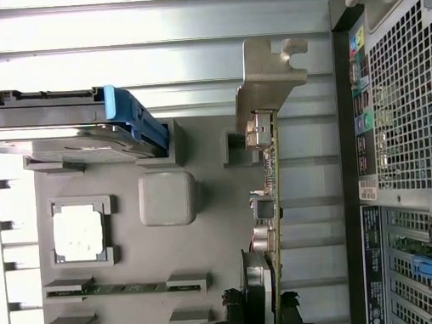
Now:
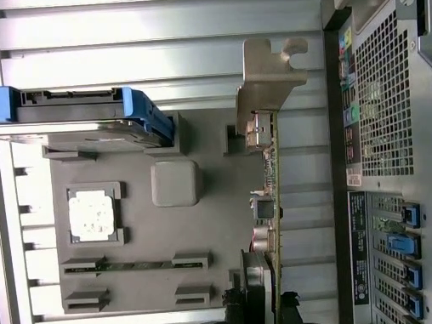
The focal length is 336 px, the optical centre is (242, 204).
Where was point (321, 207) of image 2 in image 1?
[330, 223]
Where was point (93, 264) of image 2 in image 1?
[80, 287]
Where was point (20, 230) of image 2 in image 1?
[1, 248]
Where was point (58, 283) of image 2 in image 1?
[41, 307]
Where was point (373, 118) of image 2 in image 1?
[391, 125]
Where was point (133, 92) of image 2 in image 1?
[116, 91]
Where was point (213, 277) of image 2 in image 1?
[212, 300]
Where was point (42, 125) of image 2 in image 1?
[11, 130]
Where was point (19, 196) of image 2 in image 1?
[0, 210]
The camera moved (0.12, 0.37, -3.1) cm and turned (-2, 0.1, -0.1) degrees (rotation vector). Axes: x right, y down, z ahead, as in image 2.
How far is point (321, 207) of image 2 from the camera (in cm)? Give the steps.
Same point in image 1: (330, 223)
Lens distortion: small
Corrected for the turn = (330, 223) rotated by (2, -0.1, 0.1) degrees = (329, 211)
Disparity in x = 329 - 321 = 8 px, too small to triangulate
Depth ≈ 35.8 cm
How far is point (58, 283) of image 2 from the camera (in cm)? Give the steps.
Same point in image 1: (41, 307)
Lens distortion: small
Corrected for the turn = (41, 307) rotated by (2, -0.1, 0.1) degrees = (42, 294)
Disparity in x = 42 - 58 = -16 px
Pixels from centre = 42 - 242 = -200 px
Depth = (focal length · move right - pixels from centre · move ahead) / disparity = (336 · 0.12 - (-200) · (-3.1)) / (-16) = (40.32 - 620) / (-16) = -579.68 / (-16) = 36.2 cm
